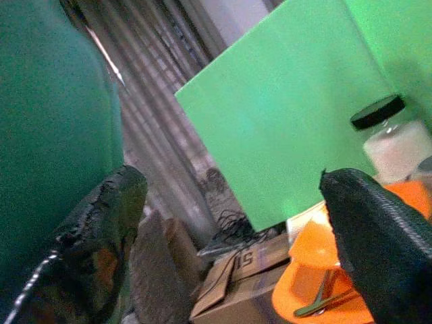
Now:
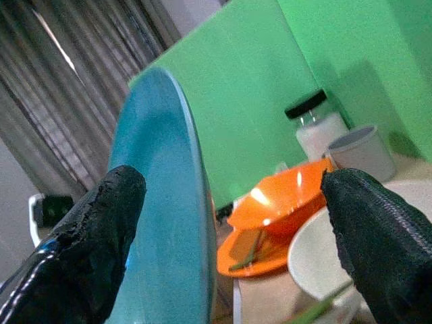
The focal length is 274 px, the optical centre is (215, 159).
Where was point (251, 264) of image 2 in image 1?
[323, 312]
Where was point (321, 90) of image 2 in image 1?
[398, 96]
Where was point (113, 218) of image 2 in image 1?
on the gripper
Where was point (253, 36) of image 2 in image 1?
[310, 36]
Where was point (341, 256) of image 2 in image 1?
on the gripper
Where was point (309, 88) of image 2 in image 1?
[381, 93]
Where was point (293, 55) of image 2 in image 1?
[358, 55]
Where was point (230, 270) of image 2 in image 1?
[296, 315]
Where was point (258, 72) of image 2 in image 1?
[316, 77]
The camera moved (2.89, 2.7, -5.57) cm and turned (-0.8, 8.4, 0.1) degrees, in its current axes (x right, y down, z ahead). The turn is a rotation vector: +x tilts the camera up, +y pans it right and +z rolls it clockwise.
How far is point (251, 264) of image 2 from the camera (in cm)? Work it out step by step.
Match in image 1: (323, 312)
Lens distortion: small
Corrected for the turn = (323, 312) rotated by (0.8, -8.4, -0.1) degrees = (278, 300)
Parallax in y = 300 - 264 = 36 px
Pixels from centre = 300 - 159 = 141 px
Depth = (focal length * move down - pixels from centre * move ahead) / parallax = (274 * 2.7 - 141 * (-5.57)) / 36 = (739.8 - (-785.37)) / 36 = 1525.17 / 36 = 42.4 cm
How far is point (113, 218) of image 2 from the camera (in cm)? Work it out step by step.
Match in image 1: it moves with the camera, so can't triangulate
Depth by eye ≈ 7.2 cm
